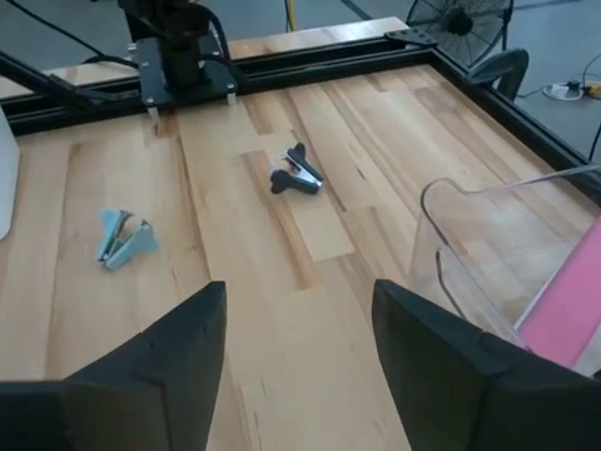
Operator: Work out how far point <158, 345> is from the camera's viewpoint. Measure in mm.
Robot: I'd say 67 mm.
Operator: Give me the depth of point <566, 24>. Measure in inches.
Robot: The depth is 117.6 in.
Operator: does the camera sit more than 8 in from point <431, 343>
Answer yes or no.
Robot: No
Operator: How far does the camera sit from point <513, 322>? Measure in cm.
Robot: That's 33.7 cm.
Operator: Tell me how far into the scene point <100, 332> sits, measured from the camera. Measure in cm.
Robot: 31.5 cm, roughly.
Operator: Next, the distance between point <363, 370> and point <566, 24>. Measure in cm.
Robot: About 356.4 cm, straight-line.
